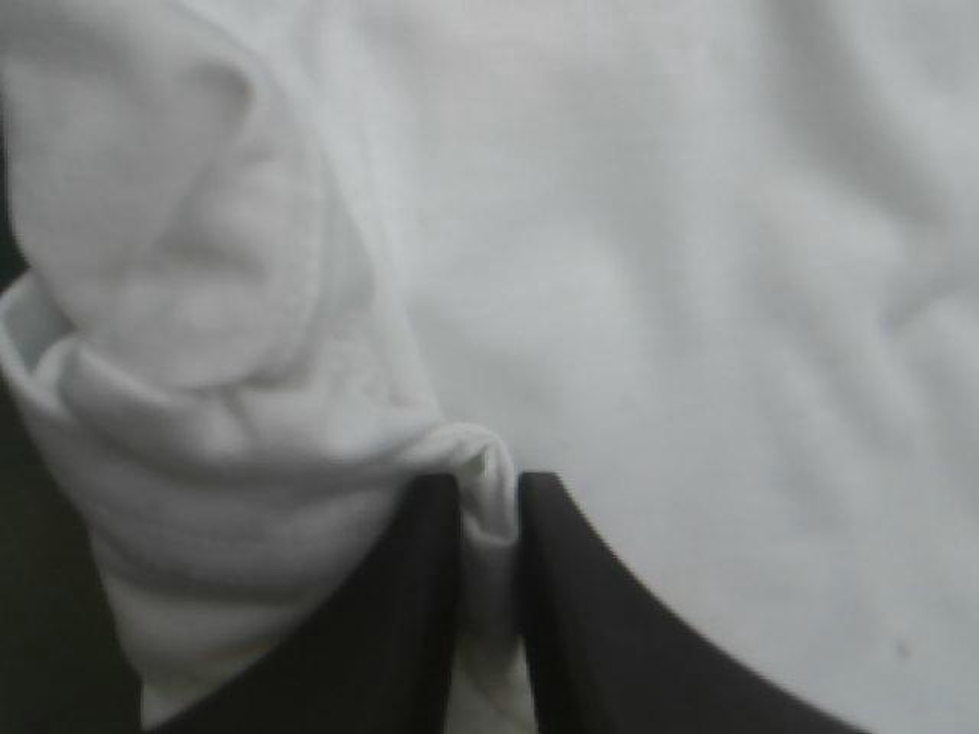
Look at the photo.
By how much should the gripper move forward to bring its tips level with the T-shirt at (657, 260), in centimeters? Still 2.8 cm.
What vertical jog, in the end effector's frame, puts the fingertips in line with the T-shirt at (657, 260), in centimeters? The gripper should go 3.6 cm up.
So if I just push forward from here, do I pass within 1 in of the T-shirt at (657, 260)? Nope.
